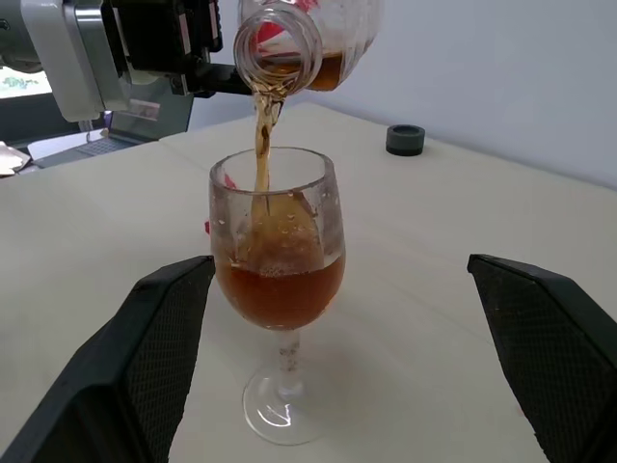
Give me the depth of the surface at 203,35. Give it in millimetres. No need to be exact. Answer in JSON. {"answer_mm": 199}
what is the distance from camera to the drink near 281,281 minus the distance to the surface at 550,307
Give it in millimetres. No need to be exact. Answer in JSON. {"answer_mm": 110}
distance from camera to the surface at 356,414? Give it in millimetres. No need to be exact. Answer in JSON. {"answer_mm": 262}
